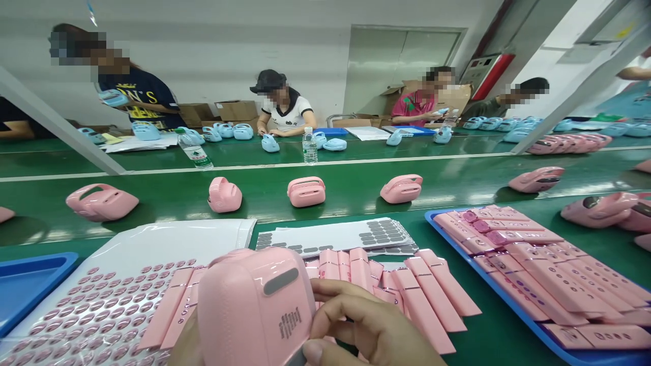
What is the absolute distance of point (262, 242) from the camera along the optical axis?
35.7cm

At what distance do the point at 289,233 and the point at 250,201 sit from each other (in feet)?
0.749

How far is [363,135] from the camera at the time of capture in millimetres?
1189

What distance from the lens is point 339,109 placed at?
9.510 ft

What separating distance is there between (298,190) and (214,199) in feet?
0.744

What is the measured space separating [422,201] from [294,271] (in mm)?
553

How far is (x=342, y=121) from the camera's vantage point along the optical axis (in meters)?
1.847

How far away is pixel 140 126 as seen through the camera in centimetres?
105.7

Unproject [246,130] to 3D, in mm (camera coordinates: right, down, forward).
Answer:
(-501, -506, 1084)

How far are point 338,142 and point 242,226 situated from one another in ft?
2.394

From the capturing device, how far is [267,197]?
0.554m

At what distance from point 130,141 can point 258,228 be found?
1259 mm

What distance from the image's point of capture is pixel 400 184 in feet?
1.532

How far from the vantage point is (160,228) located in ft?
1.282

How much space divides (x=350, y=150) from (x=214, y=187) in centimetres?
76.7

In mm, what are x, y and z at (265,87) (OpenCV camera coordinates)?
(-346, -835, 1011)

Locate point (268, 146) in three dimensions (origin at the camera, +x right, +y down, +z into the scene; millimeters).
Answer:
(-284, -287, 874)

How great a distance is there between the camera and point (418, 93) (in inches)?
46.08
